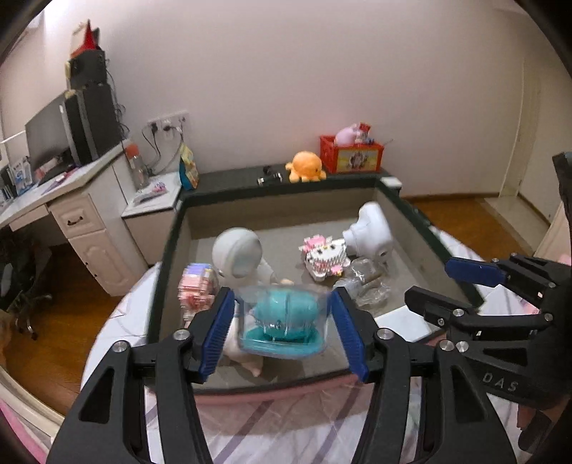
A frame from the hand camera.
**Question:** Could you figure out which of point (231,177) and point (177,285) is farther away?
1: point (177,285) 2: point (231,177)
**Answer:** 2

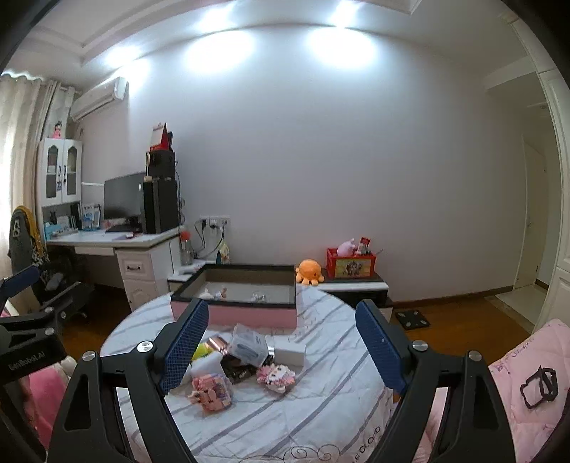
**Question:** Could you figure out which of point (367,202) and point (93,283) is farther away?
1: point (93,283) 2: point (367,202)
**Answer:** 1

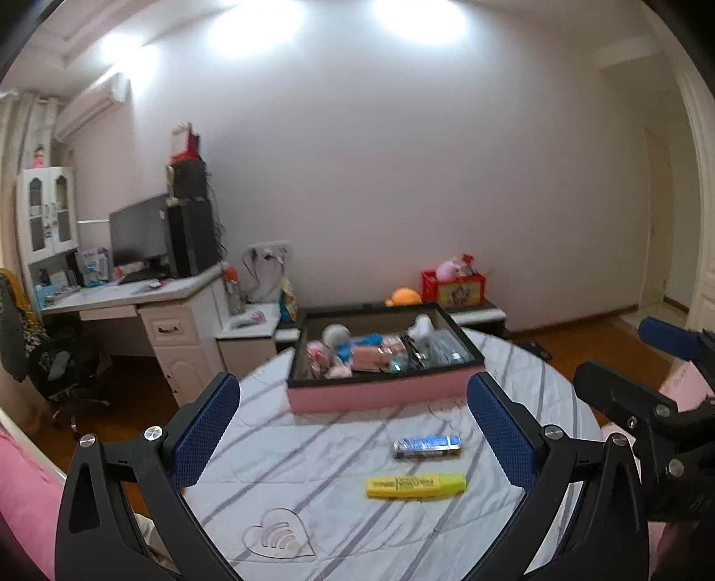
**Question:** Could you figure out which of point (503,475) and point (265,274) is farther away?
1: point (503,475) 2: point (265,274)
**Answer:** 2

